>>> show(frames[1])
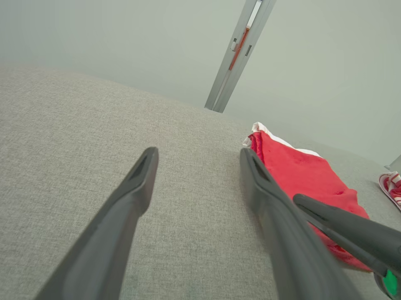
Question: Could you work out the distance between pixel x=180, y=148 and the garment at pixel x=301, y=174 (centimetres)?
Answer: 16.7 cm

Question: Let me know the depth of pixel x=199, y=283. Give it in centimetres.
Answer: 17.6 cm

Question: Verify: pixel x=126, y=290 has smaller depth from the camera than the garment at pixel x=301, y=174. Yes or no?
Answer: yes

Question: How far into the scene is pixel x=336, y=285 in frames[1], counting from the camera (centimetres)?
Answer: 5.1 cm

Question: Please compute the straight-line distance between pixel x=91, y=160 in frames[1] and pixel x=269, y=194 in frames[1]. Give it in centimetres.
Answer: 21.2 cm

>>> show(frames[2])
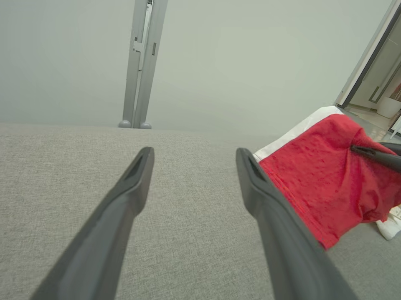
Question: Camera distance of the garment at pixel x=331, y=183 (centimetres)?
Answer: 28.2 cm

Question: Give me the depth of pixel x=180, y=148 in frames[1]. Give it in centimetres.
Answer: 29.8 cm

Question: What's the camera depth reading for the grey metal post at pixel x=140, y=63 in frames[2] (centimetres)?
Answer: 60.2 cm

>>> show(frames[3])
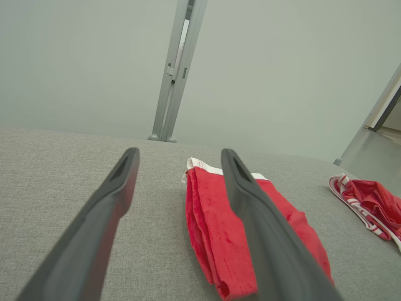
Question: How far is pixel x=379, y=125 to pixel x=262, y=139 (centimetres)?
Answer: 414.0 cm

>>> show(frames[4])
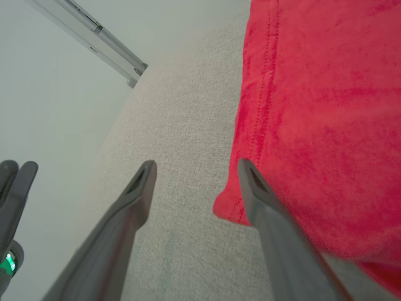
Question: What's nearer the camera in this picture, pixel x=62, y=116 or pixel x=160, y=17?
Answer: pixel x=160, y=17

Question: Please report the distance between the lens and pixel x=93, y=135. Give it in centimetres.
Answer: 101.0 cm

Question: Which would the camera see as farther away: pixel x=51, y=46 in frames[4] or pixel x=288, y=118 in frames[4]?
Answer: pixel x=51, y=46 in frames[4]

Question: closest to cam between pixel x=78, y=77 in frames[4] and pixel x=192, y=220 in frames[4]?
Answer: pixel x=192, y=220 in frames[4]

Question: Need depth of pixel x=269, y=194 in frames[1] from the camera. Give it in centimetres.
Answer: 7.7 cm

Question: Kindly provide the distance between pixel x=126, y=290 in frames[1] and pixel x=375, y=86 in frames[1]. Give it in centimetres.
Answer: 103.1 cm

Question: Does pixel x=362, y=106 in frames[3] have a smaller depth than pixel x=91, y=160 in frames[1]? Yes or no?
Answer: no

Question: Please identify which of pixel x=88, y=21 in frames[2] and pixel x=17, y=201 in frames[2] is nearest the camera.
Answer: pixel x=17, y=201 in frames[2]

